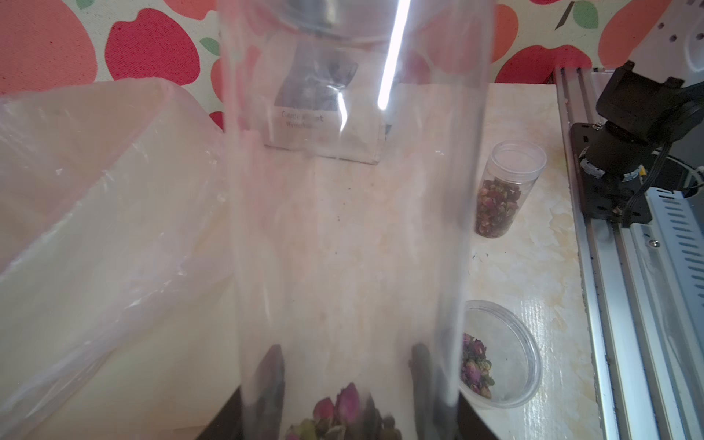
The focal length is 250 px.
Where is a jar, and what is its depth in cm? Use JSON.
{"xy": [517, 161], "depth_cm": 27.4}
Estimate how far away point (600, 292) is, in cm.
29.4
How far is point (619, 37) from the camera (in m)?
0.494
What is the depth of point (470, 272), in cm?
32.8
